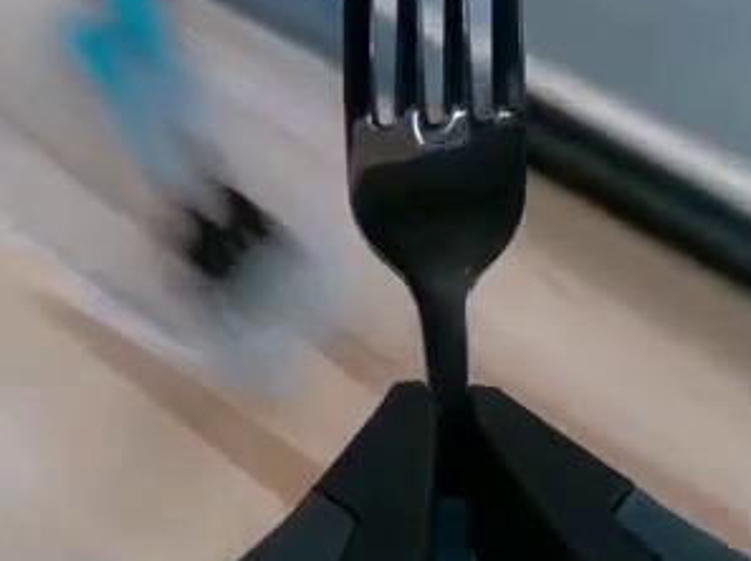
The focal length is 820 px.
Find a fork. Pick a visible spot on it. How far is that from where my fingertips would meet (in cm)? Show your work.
Where the fingertips would meet: pixel (458, 414), depth ≈ 10.9 cm
Fork: pixel (433, 162), depth ≈ 10.3 cm
Ahead = object depth − fingertip depth = 10.3 − 10.9 = -0.6 cm
Right of the fingertips ≈ -0.4 cm
Down from the fingertips ≈ -3.3 cm
Distance = √(ahead² + right² + down²) = √((-0.6)² + (-0.4)² + (-3.3)²) = 3.4 cm
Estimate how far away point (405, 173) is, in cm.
10.3
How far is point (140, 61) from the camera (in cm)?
32.4
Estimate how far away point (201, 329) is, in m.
0.272
